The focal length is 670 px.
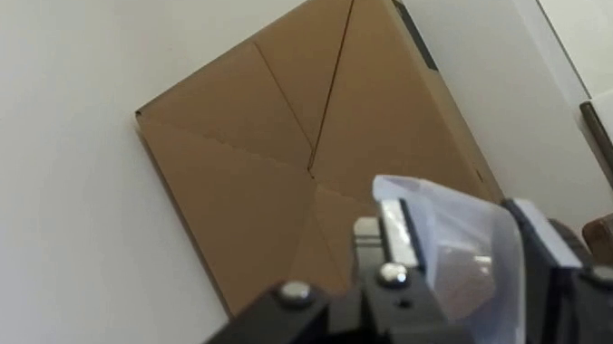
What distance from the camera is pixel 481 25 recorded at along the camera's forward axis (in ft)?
3.757

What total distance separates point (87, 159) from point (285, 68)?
0.361 metres

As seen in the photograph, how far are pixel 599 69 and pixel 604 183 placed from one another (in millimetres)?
1072

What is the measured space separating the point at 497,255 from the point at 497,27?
41.37 inches

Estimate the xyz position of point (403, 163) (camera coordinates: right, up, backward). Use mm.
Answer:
(154, 14, -1055)

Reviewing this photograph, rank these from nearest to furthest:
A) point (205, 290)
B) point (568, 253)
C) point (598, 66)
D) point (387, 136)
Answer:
1. point (568, 253)
2. point (387, 136)
3. point (205, 290)
4. point (598, 66)

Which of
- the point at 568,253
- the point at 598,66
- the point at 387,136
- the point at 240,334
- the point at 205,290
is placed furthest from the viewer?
the point at 598,66

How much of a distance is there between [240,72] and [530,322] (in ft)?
3.506

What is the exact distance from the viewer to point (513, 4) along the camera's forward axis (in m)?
1.112

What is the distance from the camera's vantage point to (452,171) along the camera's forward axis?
101.9cm

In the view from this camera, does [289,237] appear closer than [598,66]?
Yes

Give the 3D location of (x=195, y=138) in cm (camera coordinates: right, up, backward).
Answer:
(-20.4, 6.3, -123.7)

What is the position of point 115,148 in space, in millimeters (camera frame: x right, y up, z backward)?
(-335, 41, -1184)

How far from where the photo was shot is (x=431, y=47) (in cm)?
118.7

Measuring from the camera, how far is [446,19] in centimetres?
117.1

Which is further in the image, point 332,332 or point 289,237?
point 289,237

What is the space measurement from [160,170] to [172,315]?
0.297 m

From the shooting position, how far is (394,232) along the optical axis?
0.147 meters

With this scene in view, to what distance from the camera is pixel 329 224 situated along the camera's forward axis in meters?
1.139

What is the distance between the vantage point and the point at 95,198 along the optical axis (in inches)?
42.74

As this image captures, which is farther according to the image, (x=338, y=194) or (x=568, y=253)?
(x=338, y=194)

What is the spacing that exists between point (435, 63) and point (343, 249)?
0.361 metres

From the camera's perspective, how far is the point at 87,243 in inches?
40.49
